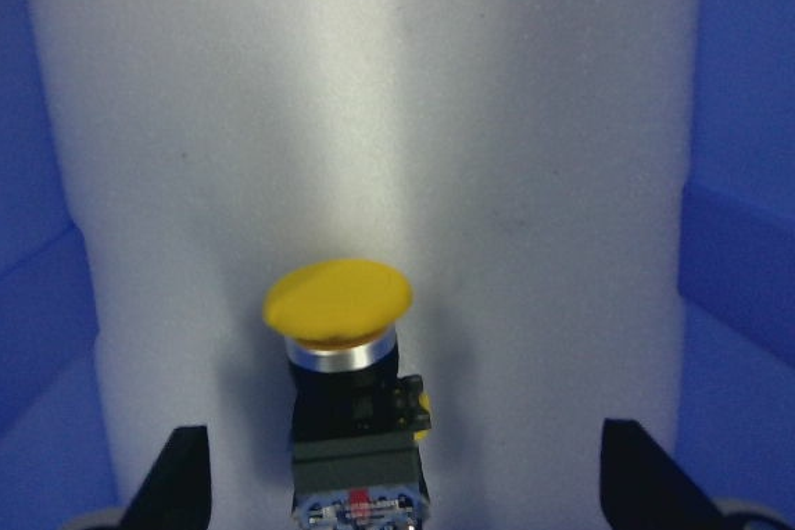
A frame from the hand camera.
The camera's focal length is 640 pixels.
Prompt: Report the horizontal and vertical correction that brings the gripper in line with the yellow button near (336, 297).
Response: Left 0.017 meters; up 0.035 meters.

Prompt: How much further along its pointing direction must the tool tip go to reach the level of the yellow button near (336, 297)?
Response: Around 0.010 meters.

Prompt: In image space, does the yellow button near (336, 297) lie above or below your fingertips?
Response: Above.

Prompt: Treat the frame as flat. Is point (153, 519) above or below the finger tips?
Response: Below.

